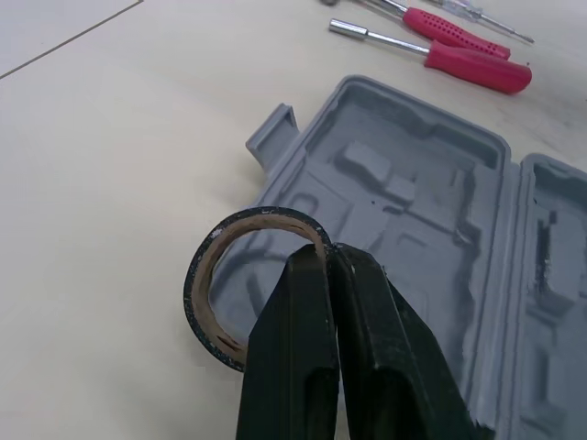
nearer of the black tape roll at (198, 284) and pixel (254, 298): black tape roll at (198, 284)
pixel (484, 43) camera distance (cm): 32
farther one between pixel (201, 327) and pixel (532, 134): pixel (532, 134)
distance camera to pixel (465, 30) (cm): 32
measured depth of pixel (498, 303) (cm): 17
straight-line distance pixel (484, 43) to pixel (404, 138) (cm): 17
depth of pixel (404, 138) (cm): 23
